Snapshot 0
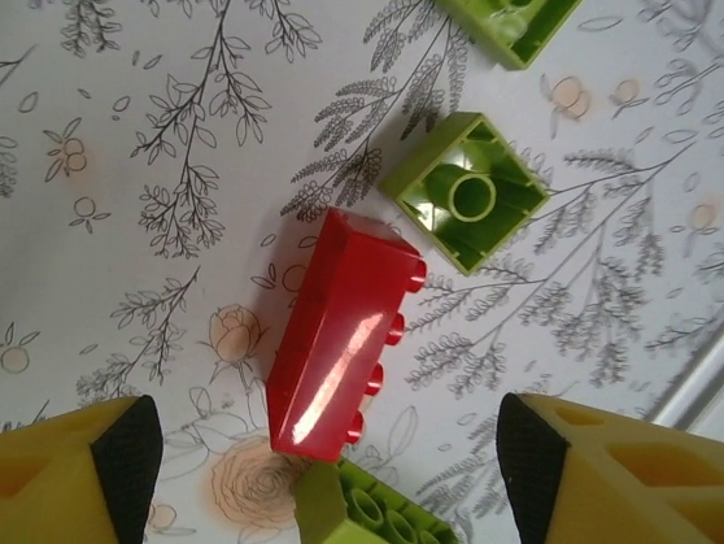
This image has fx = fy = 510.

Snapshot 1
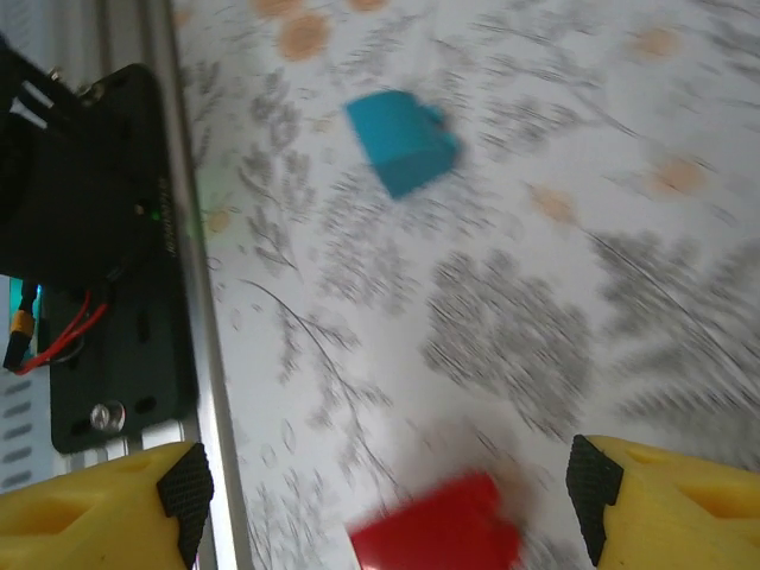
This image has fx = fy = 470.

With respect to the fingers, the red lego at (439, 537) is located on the right.
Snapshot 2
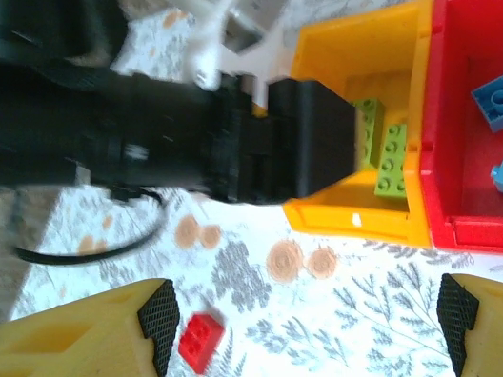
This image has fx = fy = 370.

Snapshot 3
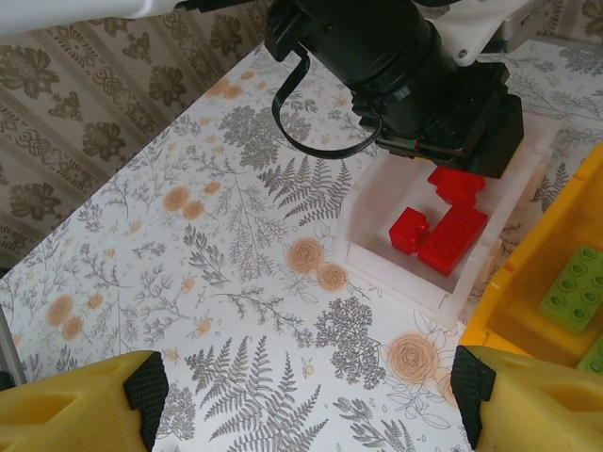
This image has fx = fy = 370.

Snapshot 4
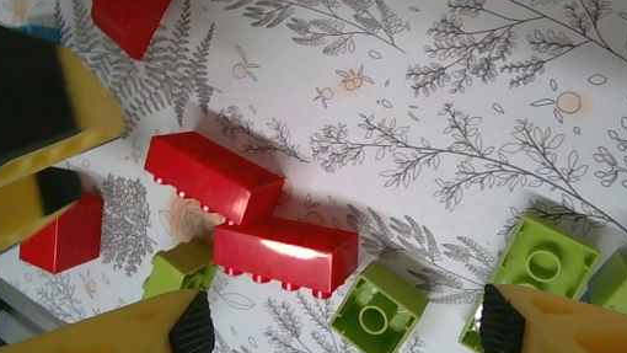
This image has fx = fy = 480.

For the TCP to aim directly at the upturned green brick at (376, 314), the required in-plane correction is 1.6 centimeters to the right and 9.9 centimeters down.
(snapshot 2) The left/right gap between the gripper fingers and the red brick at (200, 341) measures 9.6 centimeters to the left.
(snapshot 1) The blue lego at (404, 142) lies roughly 11.7 centimeters from the fingertips.
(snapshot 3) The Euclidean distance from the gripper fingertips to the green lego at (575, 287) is 27.6 centimeters.
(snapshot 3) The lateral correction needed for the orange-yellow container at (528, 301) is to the right.
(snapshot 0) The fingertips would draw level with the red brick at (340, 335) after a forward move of 3.5 centimeters.
